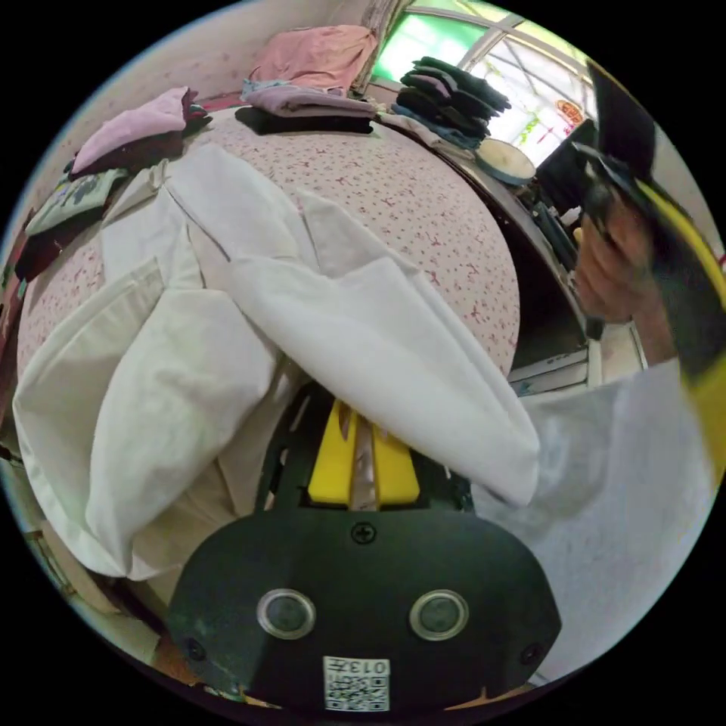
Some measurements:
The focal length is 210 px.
Give me the depth of point (509, 309). (in inches)
I'd say 12.5 inches.
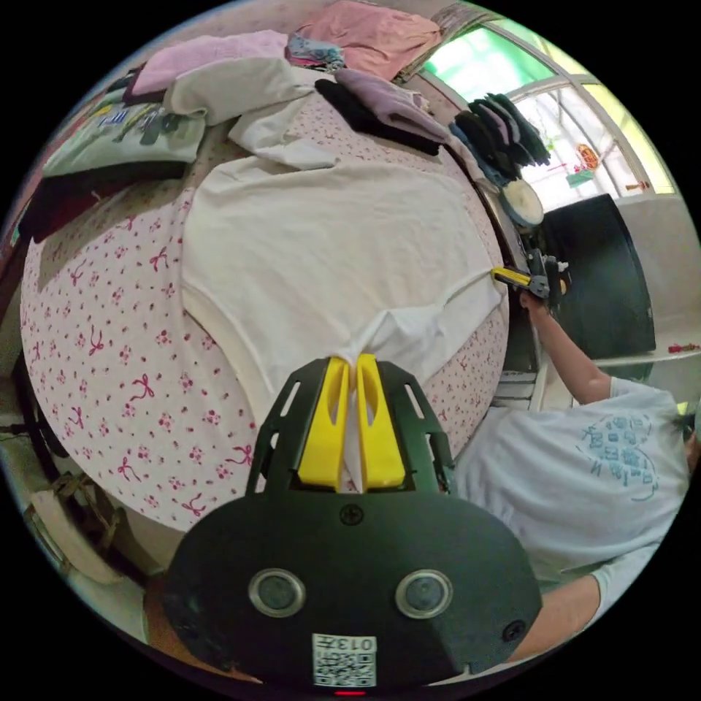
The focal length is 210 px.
Give me the depth of point (328, 210). (in inches)
I'd say 9.8 inches.
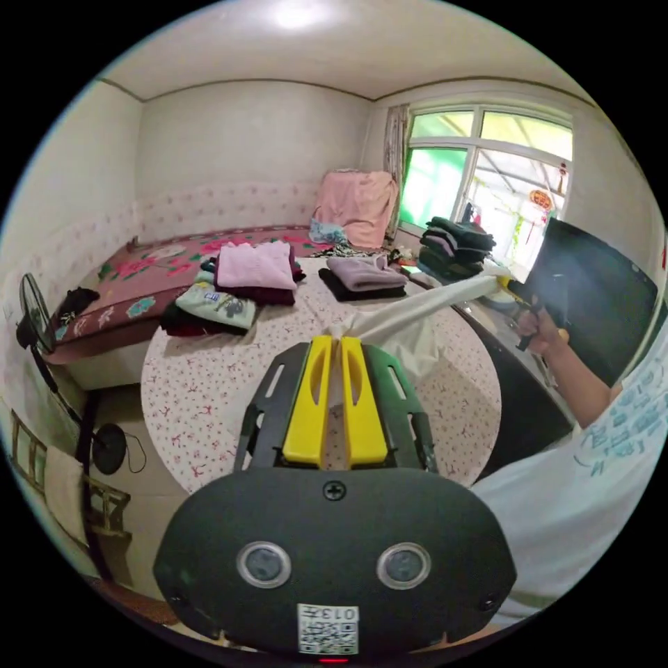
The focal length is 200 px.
Give me the depth of point (184, 261). (in inches)
I'd say 45.0 inches.
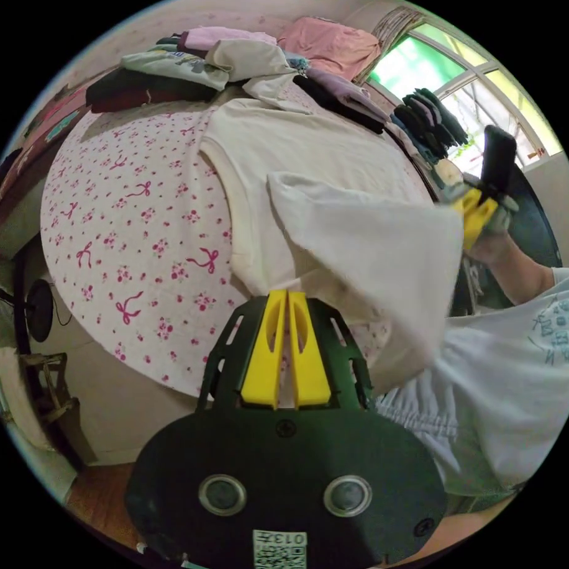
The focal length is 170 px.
Give me the depth of point (325, 181). (in inches)
I'd say 10.0 inches.
